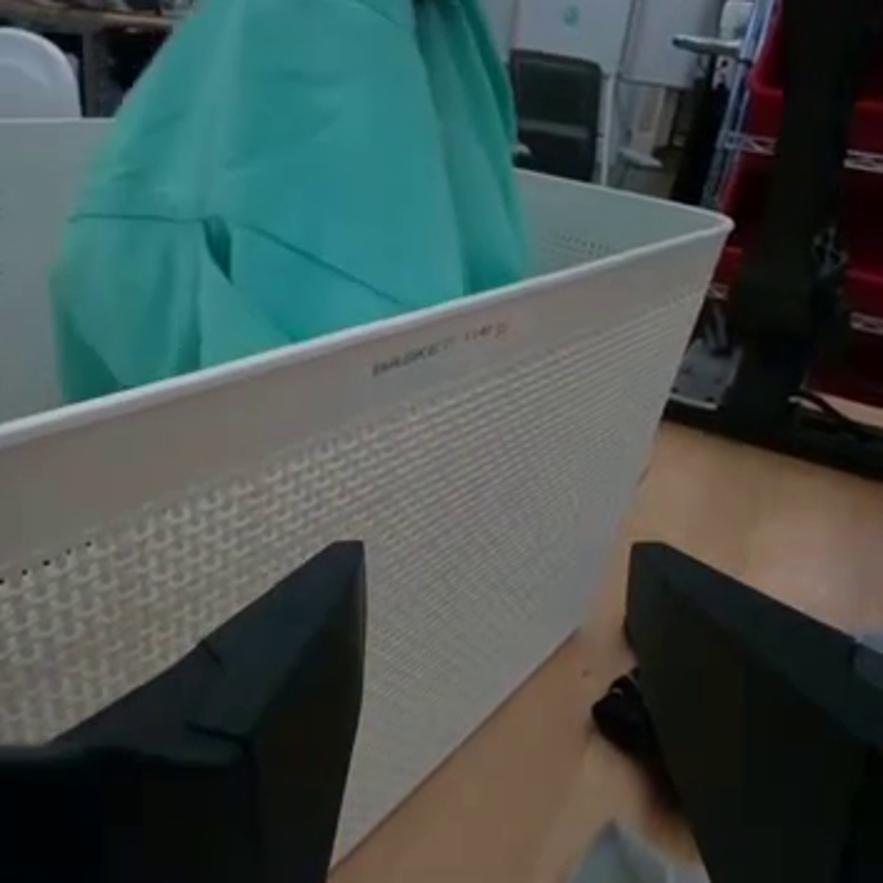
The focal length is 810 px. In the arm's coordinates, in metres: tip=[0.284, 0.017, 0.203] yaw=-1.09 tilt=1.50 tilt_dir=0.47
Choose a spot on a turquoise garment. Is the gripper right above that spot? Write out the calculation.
Turquoise garment: at (298, 188)
Going straight down, the gripper lands: below the image
Error right in the image: about -0.054 m
Error up in the image: about 0.166 m
Image right, in the arm's axes = (cos(yaw), sin(yaw)) = (cos(-1.09), sin(-1.09)) = (0.462, -0.887)
Image up, in the arm's axes = (-sin(yaw), cos(yaw)) = (0.887, 0.462)
Move = error right * image right + error up * image up = -0.054 * (0.462, -0.887) + 0.166 * (0.887, 0.462) = (0.122, 0.125) m
Target = tip + move = (0.284, 0.017) + (0.122, 0.125) = (0.406, 0.142) m
Distance to move = sqrt(0.122^2 + 0.125^2) = 0.175 m
Lined up (within 0.02 m)? 0.175 >= 0.02, so no
